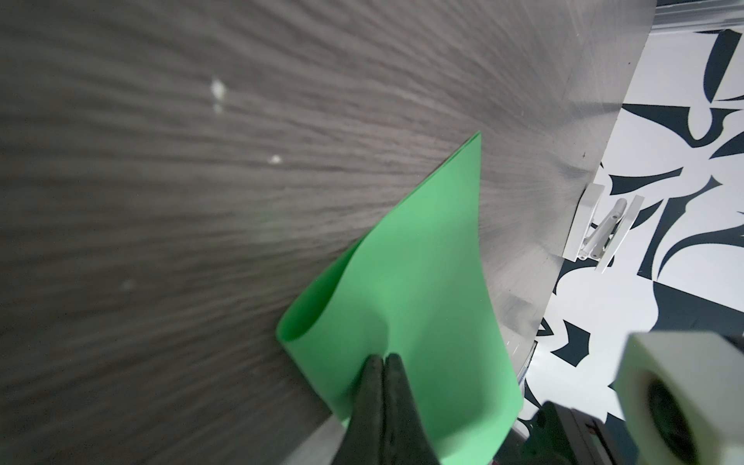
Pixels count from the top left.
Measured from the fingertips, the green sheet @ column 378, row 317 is 0.023m away.
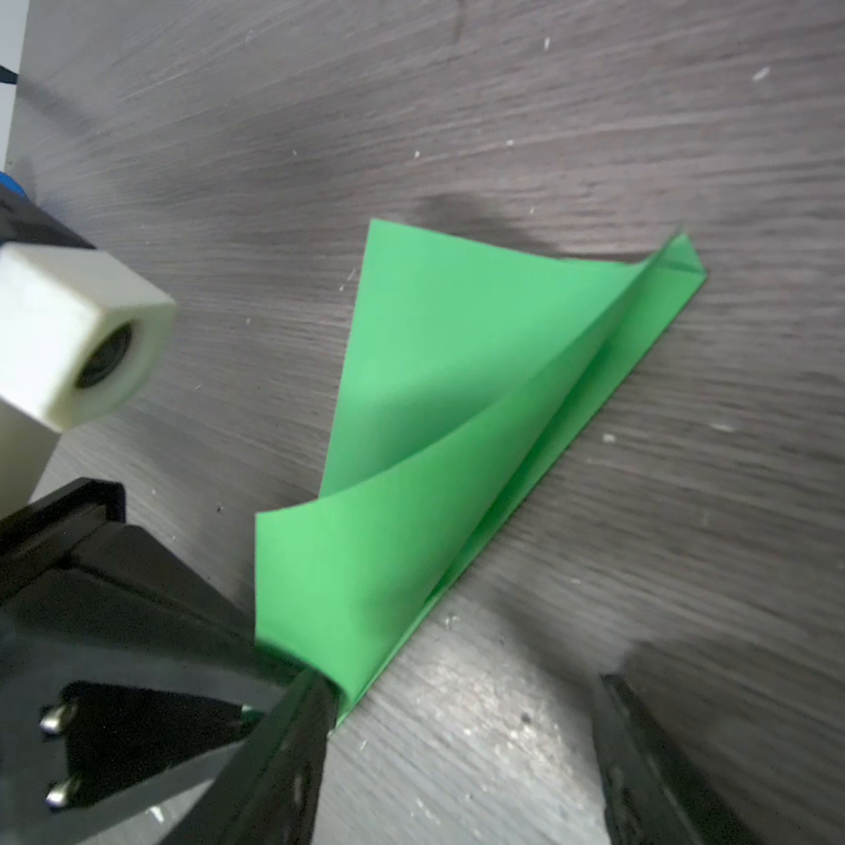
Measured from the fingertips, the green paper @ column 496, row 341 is 0.075m away.
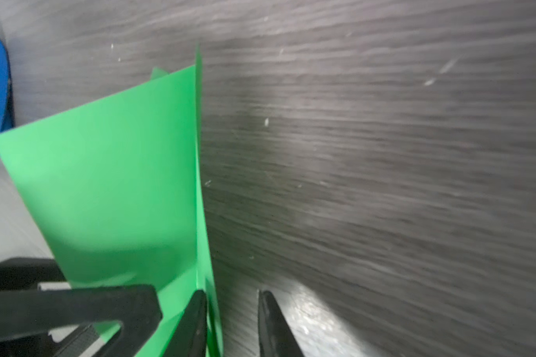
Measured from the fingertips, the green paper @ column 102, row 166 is 0.070m away.
